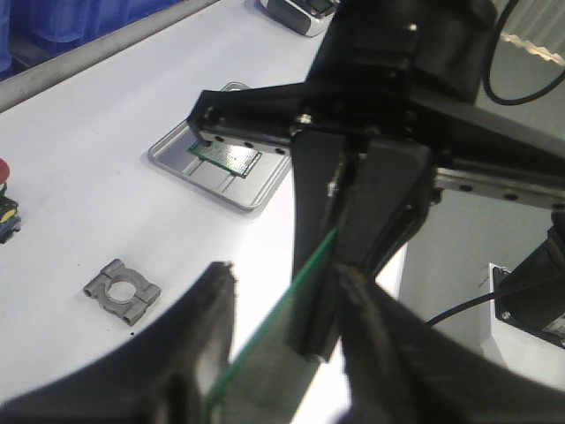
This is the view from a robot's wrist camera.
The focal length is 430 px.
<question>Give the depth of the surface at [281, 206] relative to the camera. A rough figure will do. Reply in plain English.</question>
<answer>Seen from the camera, the surface at [281, 206] lies at a depth of 0.52 m.</answer>
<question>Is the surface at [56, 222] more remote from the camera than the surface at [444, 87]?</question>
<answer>Yes.</answer>
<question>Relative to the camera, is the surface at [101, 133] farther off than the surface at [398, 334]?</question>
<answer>Yes.</answer>
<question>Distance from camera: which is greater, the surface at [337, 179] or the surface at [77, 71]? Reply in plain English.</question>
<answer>Checking the surface at [337, 179] against the surface at [77, 71], the farther from the camera turns out to be the surface at [77, 71].</answer>
